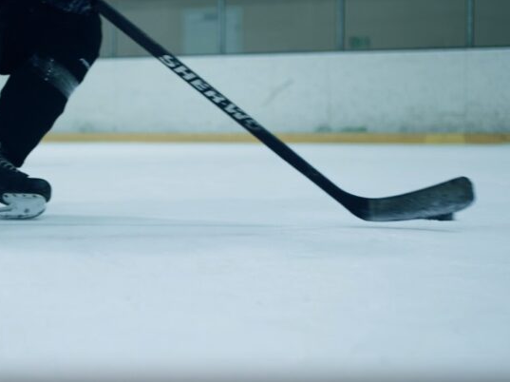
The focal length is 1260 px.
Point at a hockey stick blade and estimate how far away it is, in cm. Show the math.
Pixel: (416, 203)
Edge pixels: (349, 211), (473, 195)
Span in the image = √((473 - 349)² + (211 - 195)²) = 125 px
Actual span ≈ 31.2 cm
Distance from the camera = focal length · actual span / span in the image = 1260 · 31.2 / 125 = 314.5 cm
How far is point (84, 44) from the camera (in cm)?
340.3
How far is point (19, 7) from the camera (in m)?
3.33
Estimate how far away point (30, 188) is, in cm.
330.7
